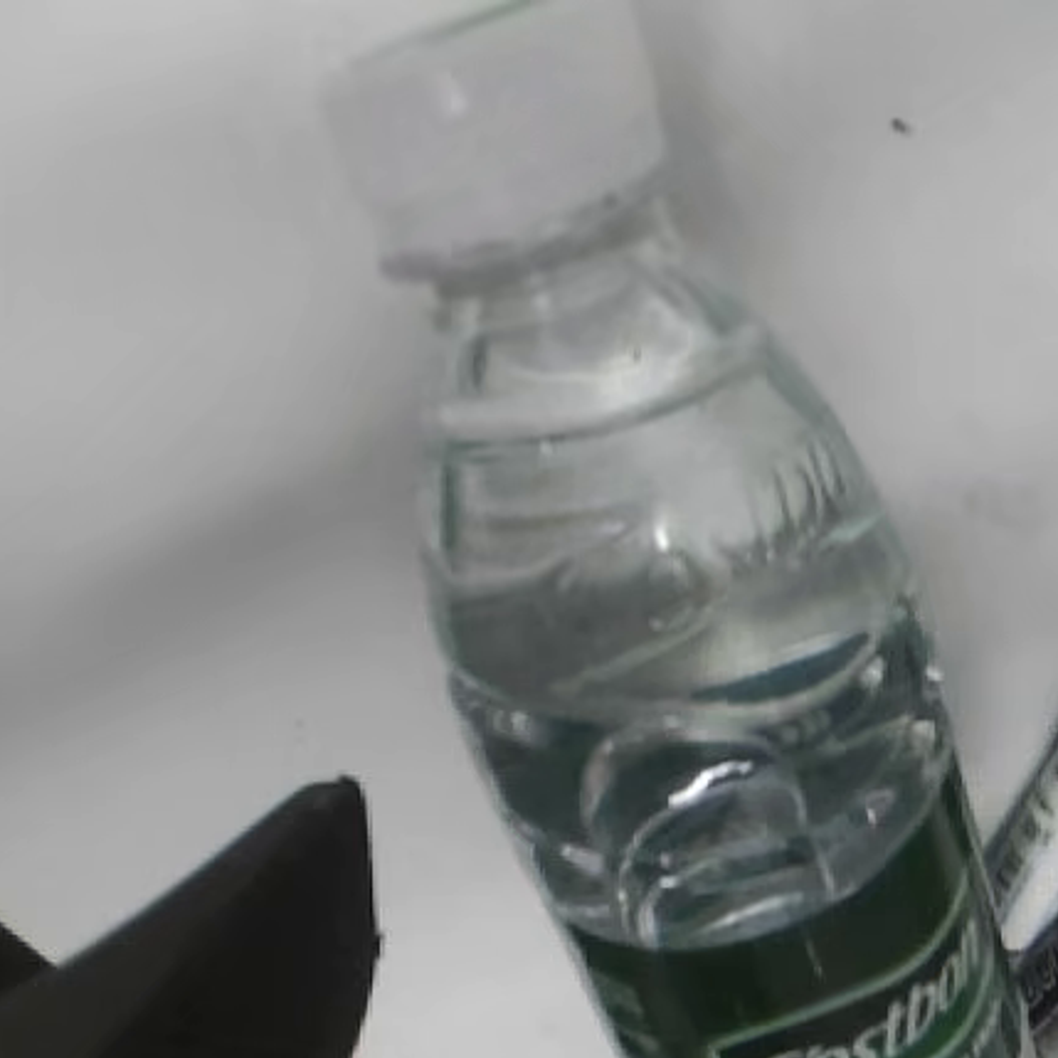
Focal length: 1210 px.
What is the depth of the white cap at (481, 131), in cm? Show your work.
Real size ≈ 3.9 cm
Endpoints: (356, 179), (649, 69)
Size in the image = √((649 - 356)² + (179 - 69)²) = 313 px
Distance from the camera = focal length · real size / size in the image = 1210 · 3.9 / 313 = 15.1 cm
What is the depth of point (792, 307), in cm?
16.1
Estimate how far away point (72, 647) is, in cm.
18.6
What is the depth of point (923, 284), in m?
0.160
